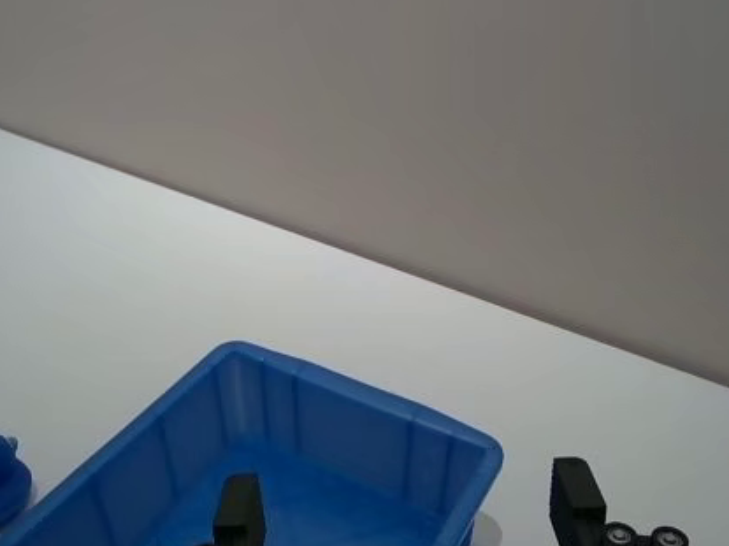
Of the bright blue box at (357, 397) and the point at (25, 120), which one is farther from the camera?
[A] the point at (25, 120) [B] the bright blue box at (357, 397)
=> [A]
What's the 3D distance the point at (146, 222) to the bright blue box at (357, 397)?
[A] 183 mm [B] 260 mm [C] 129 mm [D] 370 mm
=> [D]
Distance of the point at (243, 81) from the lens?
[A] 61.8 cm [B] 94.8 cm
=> [A]
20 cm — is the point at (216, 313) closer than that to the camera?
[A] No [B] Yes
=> [A]
